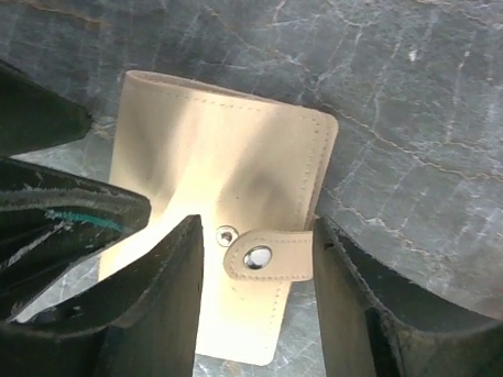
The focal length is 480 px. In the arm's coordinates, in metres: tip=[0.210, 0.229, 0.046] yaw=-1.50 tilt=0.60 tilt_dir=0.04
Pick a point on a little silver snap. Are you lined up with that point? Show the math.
Little silver snap: at (257, 257)
Where the gripper would land if it went straight down: (257, 204)
Error right in the picture ≈ 0.000 m
Error up in the picture ≈ -0.018 m
Picture right, in the arm's axes = (cos(yaw), sin(yaw)) = (cos(-1.50), sin(-1.50)) = (0.071, -0.997)
Picture up, in the arm's axes = (-sin(yaw), cos(yaw)) = (0.997, 0.071)
Move = error right × picture right + error up × picture up = 0.000 × (0.071, -0.997) + (-0.018) × (0.997, 0.071) = (-0.018, -0.001) m
Target = tip + move = (0.210, 0.229) + (-0.018, -0.001) = (0.192, 0.228) m
Length of the move = √((-0.018)² + (-0.001)²) = 0.018 m
Lined up (within 0.02 m)? 0.018 < 0.02, so yes
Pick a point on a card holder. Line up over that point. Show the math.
Card holder: at (221, 152)
Where the gripper would land if it went straight down: (257, 204)
Error right in the picture ≈ -0.012 m
Error up in the picture ≈ 0.020 m
Picture right, in the arm's axes = (cos(yaw), sin(yaw)) = (cos(-1.50), sin(-1.50)) = (0.071, -0.997)
Picture up, in the arm's axes = (-sin(yaw), cos(yaw)) = (0.997, 0.071)
Move = error right × picture right + error up × picture up = -0.012 × (0.071, -0.997) + 0.020 × (0.997, 0.071) = (0.019, 0.013) m
Target = tip + move = (0.210, 0.229) + (0.019, 0.013) = (0.229, 0.242) m
Length of the move = √(0.019² + 0.013²) = 0.023 m
Lined up to begin with (within 0.02 m)? 0.023 ≥ 0.02, so no
